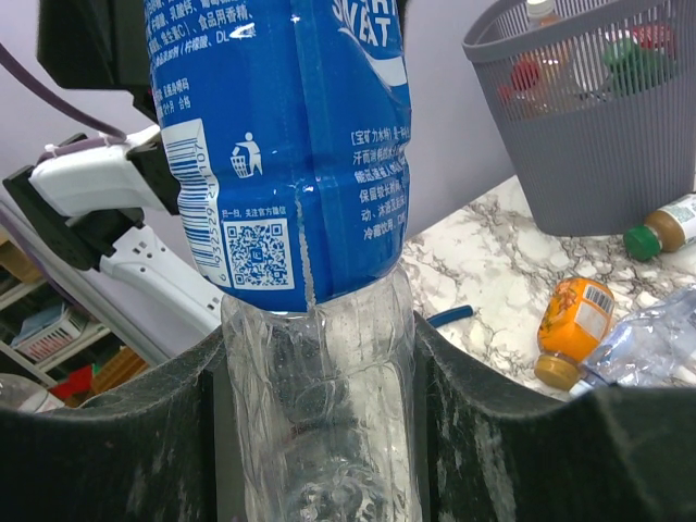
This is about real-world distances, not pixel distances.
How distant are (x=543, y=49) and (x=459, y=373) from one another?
46.9cm

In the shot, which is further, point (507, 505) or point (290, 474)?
point (290, 474)

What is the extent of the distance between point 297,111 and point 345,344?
5.2 centimetres

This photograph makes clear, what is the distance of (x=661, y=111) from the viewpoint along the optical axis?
453mm

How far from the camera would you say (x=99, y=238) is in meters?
0.461

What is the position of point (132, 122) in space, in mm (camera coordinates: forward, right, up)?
(635, -330, 213)

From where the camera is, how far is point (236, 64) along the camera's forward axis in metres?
0.079

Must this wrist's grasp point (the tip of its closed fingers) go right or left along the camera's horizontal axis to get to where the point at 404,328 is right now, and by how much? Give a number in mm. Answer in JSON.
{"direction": "right", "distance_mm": 19}

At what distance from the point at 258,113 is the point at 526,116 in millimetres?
515

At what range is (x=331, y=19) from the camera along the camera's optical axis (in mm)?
82

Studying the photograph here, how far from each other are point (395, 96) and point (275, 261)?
1.81 inches

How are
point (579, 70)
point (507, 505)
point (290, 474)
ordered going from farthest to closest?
point (579, 70), point (290, 474), point (507, 505)

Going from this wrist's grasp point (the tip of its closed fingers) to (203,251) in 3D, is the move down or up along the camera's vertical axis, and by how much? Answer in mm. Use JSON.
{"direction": "up", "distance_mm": 22}

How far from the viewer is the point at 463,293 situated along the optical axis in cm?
63.2

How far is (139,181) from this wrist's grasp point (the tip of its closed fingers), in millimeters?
264

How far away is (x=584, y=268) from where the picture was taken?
1.837ft

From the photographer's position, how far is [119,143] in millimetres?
352

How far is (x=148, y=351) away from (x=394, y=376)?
0.794 m

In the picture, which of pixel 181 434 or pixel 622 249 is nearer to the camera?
pixel 181 434

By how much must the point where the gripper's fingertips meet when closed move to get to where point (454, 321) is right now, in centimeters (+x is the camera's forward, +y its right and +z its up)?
(44.9, 15.0, -6.1)

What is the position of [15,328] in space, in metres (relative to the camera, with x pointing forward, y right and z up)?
(2.274, -1.813, -0.350)

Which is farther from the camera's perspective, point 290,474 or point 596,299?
point 596,299

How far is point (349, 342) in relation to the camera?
0.330 ft

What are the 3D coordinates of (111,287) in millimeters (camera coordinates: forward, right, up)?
(719, -408, -40)

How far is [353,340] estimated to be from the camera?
0.101 meters

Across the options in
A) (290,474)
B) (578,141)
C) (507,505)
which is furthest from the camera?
(578,141)
